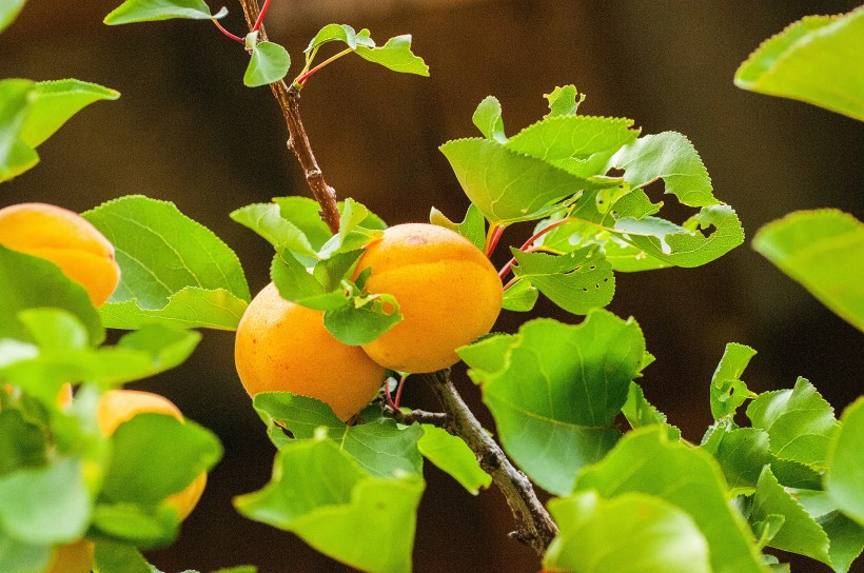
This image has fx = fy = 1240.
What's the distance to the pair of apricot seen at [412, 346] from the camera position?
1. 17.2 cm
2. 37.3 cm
2. 37.3 cm
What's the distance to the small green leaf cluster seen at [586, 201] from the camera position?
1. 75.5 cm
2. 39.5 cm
2. 39.5 cm
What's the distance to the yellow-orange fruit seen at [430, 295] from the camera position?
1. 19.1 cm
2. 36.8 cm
2. 36.8 cm
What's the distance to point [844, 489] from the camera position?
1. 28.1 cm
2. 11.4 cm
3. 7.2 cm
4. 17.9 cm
1. 28.1 cm
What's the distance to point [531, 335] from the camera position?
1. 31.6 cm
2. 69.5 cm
1. 31.6 cm
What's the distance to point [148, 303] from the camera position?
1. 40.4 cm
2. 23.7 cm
1. 40.4 cm
